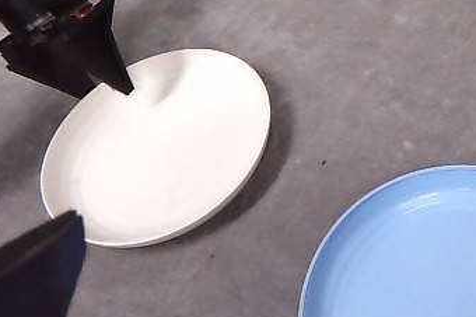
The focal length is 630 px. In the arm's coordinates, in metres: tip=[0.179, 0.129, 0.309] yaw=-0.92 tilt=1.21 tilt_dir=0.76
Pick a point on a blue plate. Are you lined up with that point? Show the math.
Blue plate: at (458, 296)
Spot straight below the gripper: below the picture
Gap right in the picture ≈ 0.013 m
Gap up in the picture ≈ 0.127 m
Picture right, in the arm's axes = (cos(yaw), sin(yaw)) = (cos(-0.92), sin(-0.92)) = (0.606, -0.796)
Picture up, in the arm's axes = (-sin(yaw), cos(yaw)) = (0.796, 0.606)
Move = gap right × picture right + gap up × picture up = 0.013 × (0.606, -0.796) + 0.127 × (0.796, 0.606) = (0.109, 0.067) m
Goal = tip + move = (0.179, 0.129) + (0.109, 0.067) = (0.288, 0.196) m
Length of the move = √(0.109² + 0.067²) = 0.128 m
Lined up (within 0.02 m)? 0.128 ≥ 0.02, so no
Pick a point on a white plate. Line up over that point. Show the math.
White plate: at (160, 150)
Spot straight below the gripper: below the picture
Gap right in the picture ≈ -0.215 m
Gap up in the picture ≈ 0.283 m
Picture right, in the arm's axes = (cos(yaw), sin(yaw)) = (cos(-0.92), sin(-0.92)) = (0.606, -0.796)
Picture up, in the arm's axes = (-sin(yaw), cos(yaw)) = (0.796, 0.606)
Move = gap right × picture right + gap up × picture up = -0.215 × (0.606, -0.796) + 0.283 × (0.796, 0.606) = (0.095, 0.343) m
Goal = tip + move = (0.179, 0.129) + (0.095, 0.343) = (0.274, 0.472) m
Length of the move = √(0.095² + 0.343²) = 0.356 m
Lined up already (within 0.02 m)? 0.356 ≥ 0.02, so no
